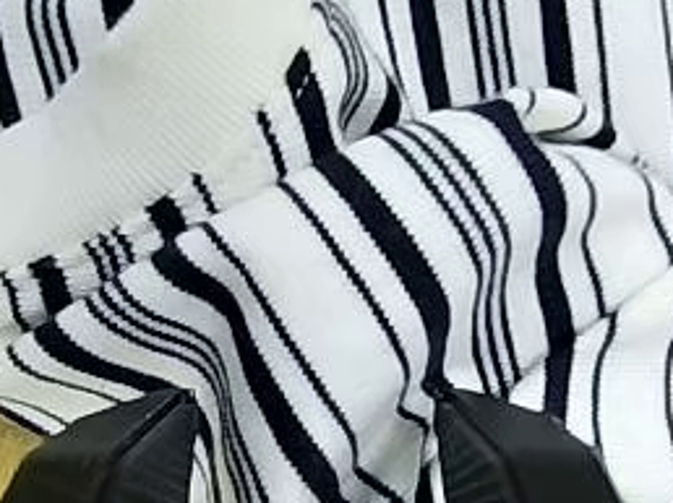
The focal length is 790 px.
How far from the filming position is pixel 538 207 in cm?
11.1

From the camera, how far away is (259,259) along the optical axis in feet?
0.338

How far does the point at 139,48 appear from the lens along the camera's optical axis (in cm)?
10.8

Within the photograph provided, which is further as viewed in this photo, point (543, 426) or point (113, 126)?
point (113, 126)

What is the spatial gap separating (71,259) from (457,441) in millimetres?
57

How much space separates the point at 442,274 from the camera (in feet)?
0.343

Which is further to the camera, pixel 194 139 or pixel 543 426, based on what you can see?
pixel 194 139

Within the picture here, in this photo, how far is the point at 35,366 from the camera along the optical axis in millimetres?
105

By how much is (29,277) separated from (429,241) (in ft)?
0.176

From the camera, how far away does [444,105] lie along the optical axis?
12.5 cm

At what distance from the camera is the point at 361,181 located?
4.19 inches

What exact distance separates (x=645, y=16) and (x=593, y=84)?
0.014m

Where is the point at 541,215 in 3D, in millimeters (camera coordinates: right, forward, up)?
(28, 111, 5)

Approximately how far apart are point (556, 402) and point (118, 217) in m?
0.065

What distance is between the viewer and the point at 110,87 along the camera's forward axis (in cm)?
10.7

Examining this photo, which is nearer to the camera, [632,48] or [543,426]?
[543,426]

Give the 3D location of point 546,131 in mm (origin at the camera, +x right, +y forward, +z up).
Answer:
(31, 120, 17)

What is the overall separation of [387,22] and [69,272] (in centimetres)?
6.1

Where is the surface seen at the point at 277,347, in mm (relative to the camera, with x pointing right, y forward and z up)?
(-8, 101, -12)

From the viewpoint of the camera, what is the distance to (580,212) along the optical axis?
4.46 inches
